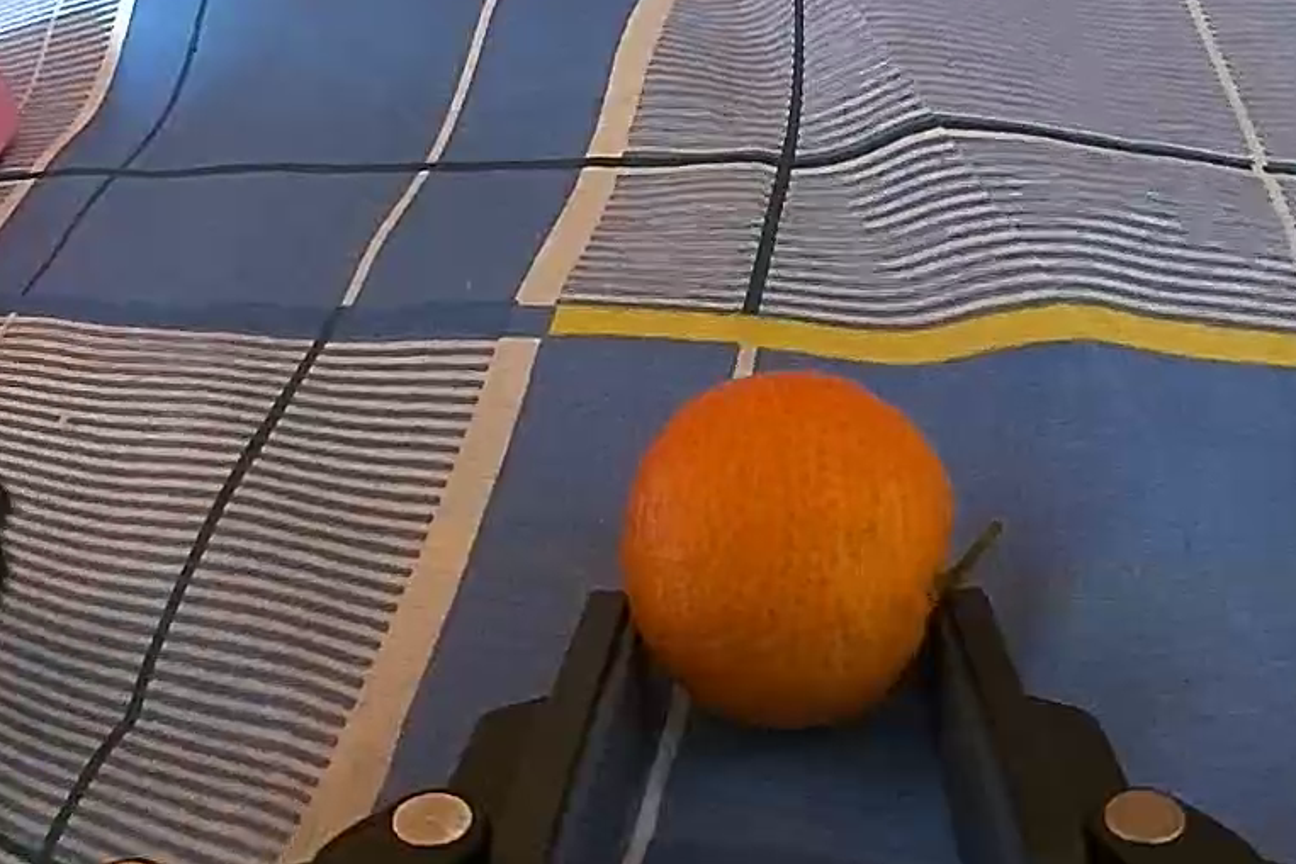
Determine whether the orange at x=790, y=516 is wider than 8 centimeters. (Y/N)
N.
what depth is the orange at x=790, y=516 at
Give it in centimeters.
About 10.3 centimeters.
